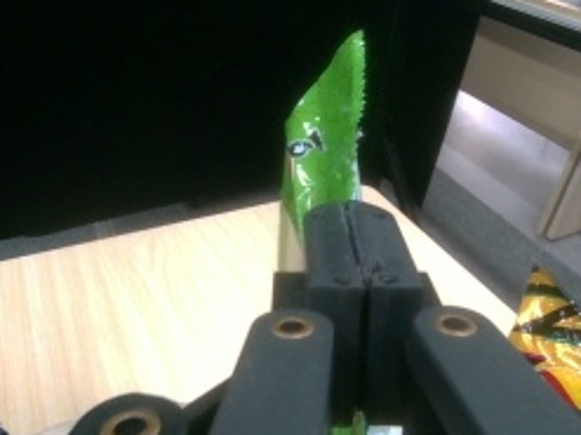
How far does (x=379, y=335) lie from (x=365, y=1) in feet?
4.709

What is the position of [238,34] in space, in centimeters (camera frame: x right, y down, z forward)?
(-12.6, -44.8, 124.2)

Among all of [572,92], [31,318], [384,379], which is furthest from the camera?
[572,92]

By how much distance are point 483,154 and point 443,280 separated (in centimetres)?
189.3

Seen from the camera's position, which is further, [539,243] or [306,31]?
[539,243]

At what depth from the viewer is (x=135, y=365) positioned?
0.491 m

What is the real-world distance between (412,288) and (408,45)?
1.530 metres

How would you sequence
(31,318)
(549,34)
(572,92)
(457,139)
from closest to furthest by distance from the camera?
(31,318), (549,34), (572,92), (457,139)

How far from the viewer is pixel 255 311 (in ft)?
1.837

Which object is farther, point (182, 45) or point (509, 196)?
point (509, 196)

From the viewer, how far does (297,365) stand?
63 mm

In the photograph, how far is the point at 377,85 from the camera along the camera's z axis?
5.037ft

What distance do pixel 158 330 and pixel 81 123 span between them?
2.628ft

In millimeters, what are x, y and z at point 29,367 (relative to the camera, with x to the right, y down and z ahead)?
(-244, 141, 481)

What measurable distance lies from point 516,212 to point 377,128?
723 millimetres

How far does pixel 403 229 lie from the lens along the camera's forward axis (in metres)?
0.710

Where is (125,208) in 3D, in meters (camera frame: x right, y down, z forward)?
(-0.431, -0.025, 1.345)

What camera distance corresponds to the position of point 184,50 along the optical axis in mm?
1195

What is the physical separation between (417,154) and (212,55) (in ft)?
2.394

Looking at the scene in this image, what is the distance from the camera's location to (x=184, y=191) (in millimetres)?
1417

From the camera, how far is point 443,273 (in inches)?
25.11

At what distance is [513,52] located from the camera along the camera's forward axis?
175.6 cm
